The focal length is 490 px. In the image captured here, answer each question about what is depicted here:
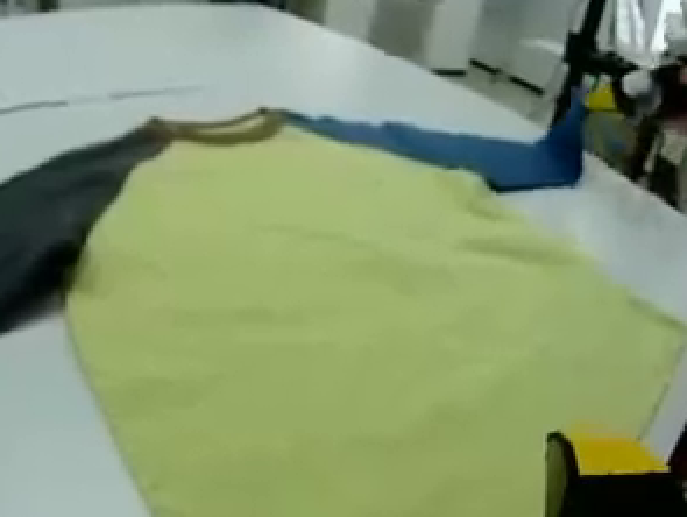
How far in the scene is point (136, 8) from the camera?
0.924m

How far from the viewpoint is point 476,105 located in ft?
2.348

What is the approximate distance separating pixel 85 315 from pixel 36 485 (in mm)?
99

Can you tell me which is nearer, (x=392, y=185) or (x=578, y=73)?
(x=392, y=185)

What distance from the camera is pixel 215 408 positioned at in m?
0.204

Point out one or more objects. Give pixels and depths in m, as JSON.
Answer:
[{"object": "yellow shirt", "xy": [352, 336], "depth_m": 0.259}]

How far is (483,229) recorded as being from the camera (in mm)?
385

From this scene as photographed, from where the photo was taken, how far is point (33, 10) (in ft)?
5.735

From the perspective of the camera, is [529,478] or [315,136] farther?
[315,136]

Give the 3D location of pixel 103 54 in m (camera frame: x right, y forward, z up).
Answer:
(-0.330, 0.596, 0.289)

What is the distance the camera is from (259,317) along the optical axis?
0.835 ft

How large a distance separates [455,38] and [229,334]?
4.556 metres

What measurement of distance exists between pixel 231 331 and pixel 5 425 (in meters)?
0.119

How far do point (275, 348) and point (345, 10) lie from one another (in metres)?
3.165

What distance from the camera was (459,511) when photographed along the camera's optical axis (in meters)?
0.187

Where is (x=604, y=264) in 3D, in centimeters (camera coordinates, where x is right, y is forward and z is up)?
(23.1, 39.3, -0.8)

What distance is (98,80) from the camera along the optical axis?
0.507 m

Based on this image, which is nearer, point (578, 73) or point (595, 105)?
point (595, 105)
